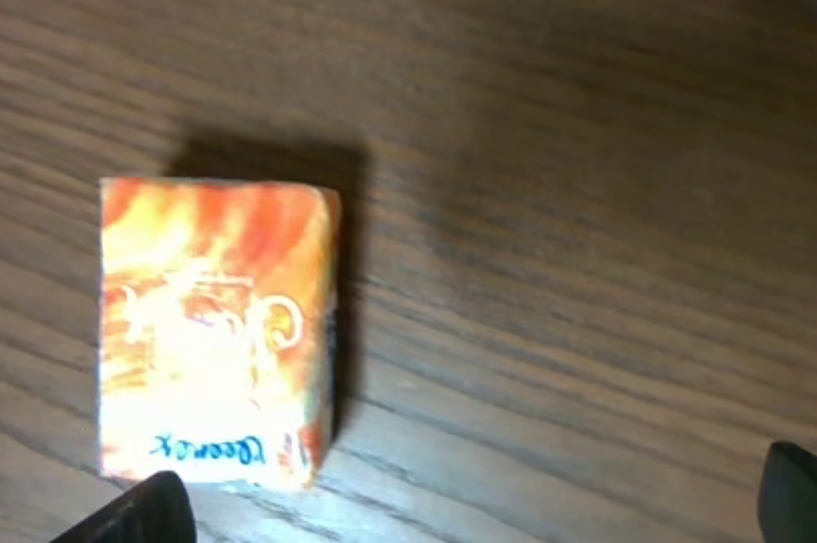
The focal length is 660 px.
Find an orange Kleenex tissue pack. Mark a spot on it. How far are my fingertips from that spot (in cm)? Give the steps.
Where the fingertips would meet: pixel (457, 518), depth ≈ 9.5 cm
Orange Kleenex tissue pack: pixel (216, 244), depth ≈ 14.7 cm
Forward = object depth - fingertip depth = 14.7 - 9.5 = 5.2 cm
Right of the fingertips ≈ -5.4 cm
Down from the fingertips ≈ -4.3 cm
Distance = √(forward² + right² + down²) = √(5.2² + (-5.4)² + (-4.3)²) = 8.6 cm
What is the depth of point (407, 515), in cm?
18.0
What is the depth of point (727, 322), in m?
0.172
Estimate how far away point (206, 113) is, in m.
0.174
